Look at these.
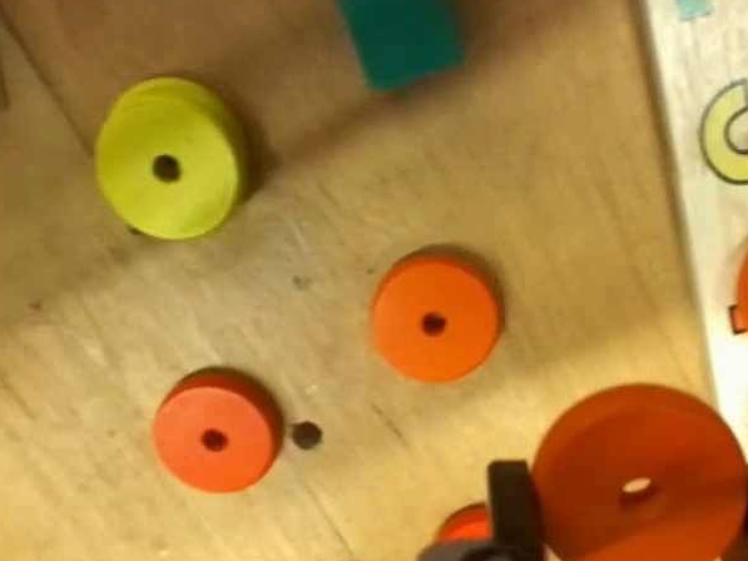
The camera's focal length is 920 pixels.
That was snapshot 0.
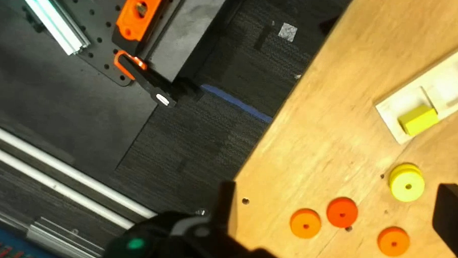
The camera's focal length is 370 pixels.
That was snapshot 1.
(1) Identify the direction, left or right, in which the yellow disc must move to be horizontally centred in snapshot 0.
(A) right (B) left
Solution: A
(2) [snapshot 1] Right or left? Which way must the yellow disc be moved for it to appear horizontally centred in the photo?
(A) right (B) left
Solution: B
